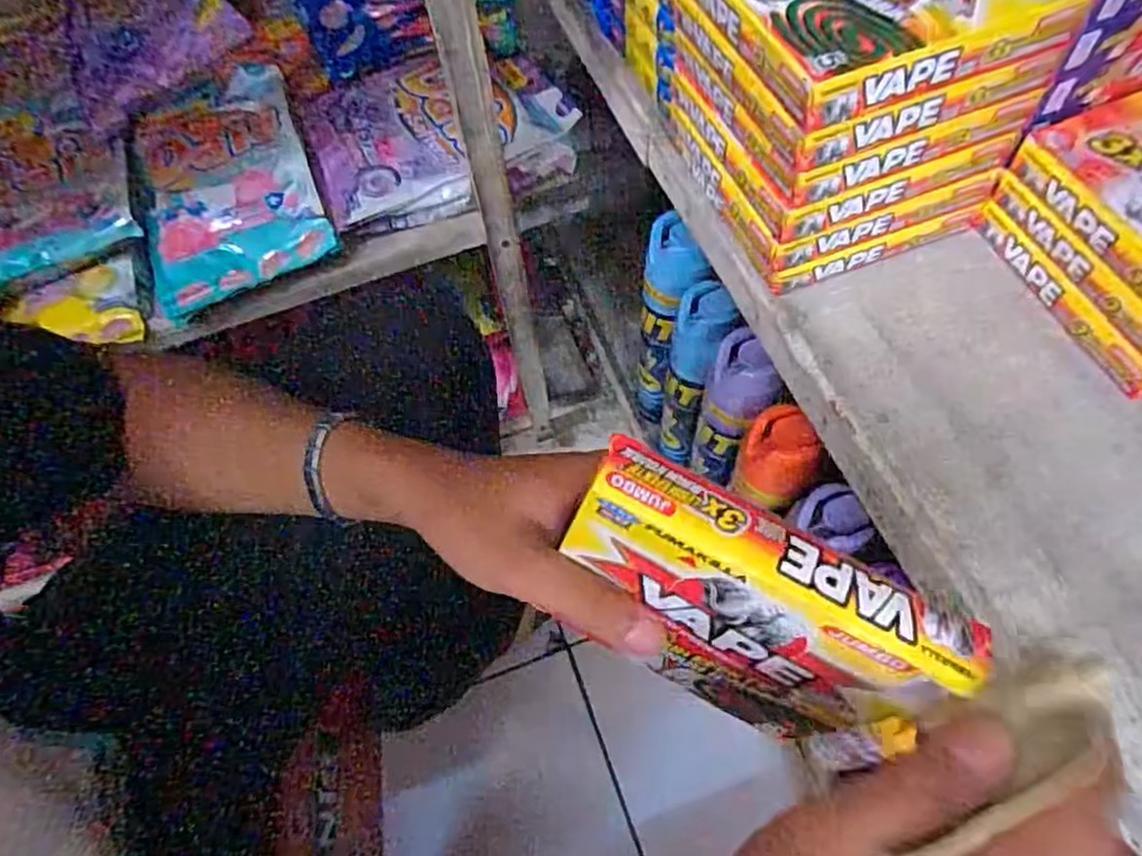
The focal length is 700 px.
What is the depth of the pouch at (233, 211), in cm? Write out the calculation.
Opposite edges: (180, 92), (249, 290)
Real size ≈ 17.6 cm
Size in pixels = √((249 − 180)² + (290 − 92)²) = 210 px
Distance from the camera = focal length × real size ÷ size in pixels = 700 × 17.6 ÷ 210 = 58.7 cm
